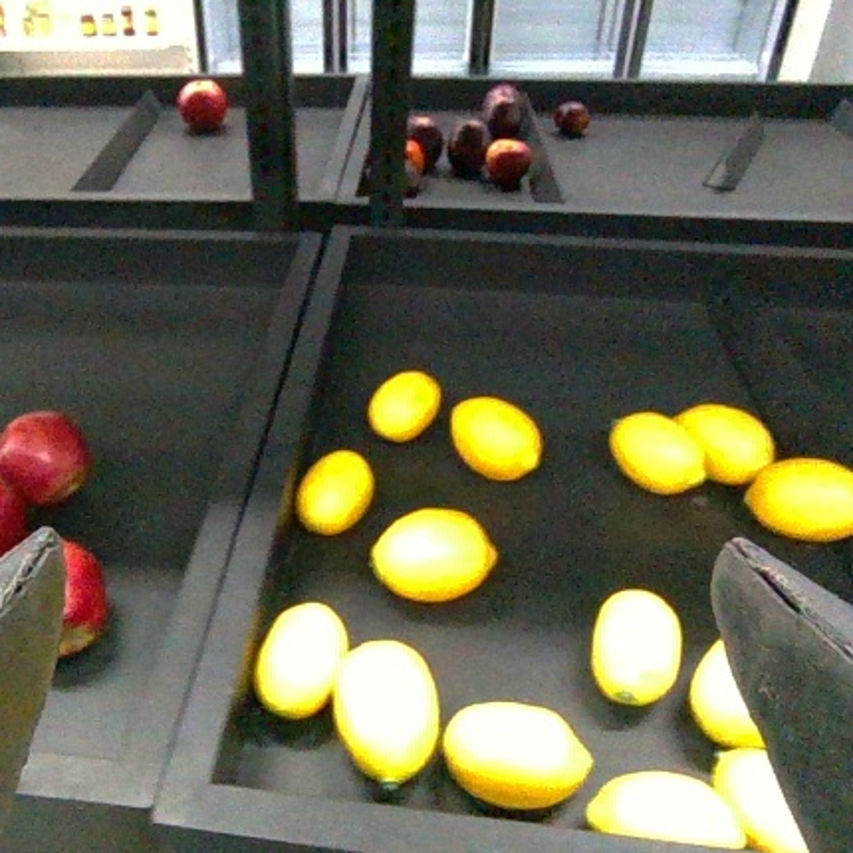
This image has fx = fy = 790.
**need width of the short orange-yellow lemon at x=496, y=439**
Approx. 81 mm.

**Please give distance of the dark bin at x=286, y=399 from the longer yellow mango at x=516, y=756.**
Approx. 336 mm.

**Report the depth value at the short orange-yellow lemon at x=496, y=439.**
Approx. 693 mm.

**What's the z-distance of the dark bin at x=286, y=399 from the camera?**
Approx. 677 mm.

